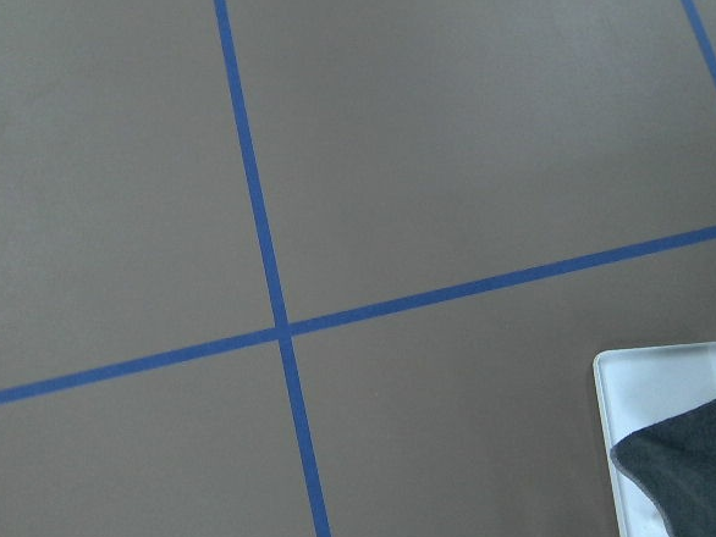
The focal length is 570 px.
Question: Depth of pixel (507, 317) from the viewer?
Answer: 16.9 inches

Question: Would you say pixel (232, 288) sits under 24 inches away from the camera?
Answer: yes

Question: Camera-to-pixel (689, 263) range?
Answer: 17.3 inches

